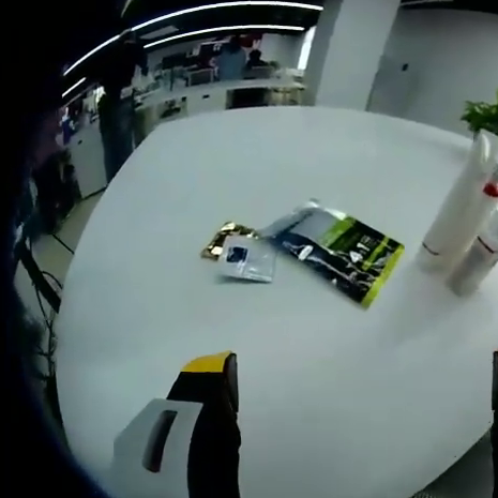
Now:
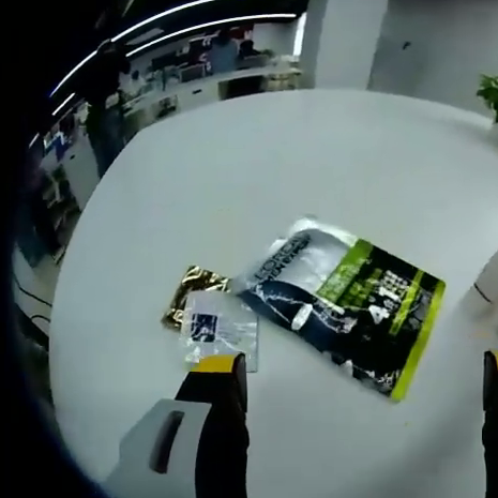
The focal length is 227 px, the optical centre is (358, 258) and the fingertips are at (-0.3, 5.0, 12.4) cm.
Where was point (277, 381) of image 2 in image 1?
[285, 289]
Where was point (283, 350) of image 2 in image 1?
[291, 271]
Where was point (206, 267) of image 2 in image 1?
[237, 223]
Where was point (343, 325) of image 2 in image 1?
[331, 259]
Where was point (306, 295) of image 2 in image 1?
[309, 241]
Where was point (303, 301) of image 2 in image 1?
[307, 244]
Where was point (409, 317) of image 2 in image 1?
[376, 260]
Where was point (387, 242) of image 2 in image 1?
[365, 219]
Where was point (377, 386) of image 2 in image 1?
[352, 295]
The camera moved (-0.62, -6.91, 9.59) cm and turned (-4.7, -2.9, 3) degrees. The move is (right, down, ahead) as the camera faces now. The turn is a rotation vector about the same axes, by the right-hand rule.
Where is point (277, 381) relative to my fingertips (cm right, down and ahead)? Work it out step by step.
In image 1: (285, 289)
Lens distortion: too large to triangulate
Estimated depth ≈ 13.2 cm
Right of the camera ≈ -5.5 cm
Down from the camera ≈ 8.5 cm
Offset = (right, down, depth) − fingertips = (-5.5, 8.5, 13.2) − (-0.3, 5.0, 12.4) = (-5.2, 3.5, 0.8) cm
Is that point where the fingertips would close? no
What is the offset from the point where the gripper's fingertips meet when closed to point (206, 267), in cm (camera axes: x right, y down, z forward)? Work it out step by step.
In image 1: (237, 223)
Lens distortion: too large to triangulate
Estimated depth ≈ 17.7 cm
Right of the camera ≈ -14.2 cm
Down from the camera ≈ 0.8 cm
Offset = (right, down, depth) − fingertips = (-14.2, 0.8, 17.7) − (-0.3, 5.0, 12.4) = (-13.9, -4.2, 5.3) cm
Is that point where the fingertips would close? no
